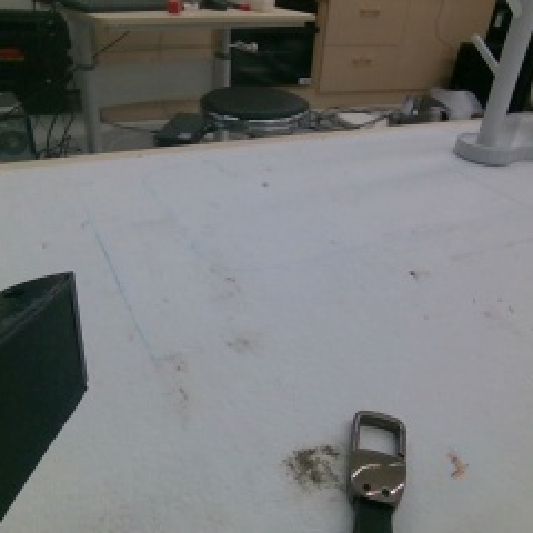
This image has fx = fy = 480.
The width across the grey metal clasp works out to 2.0 cm.
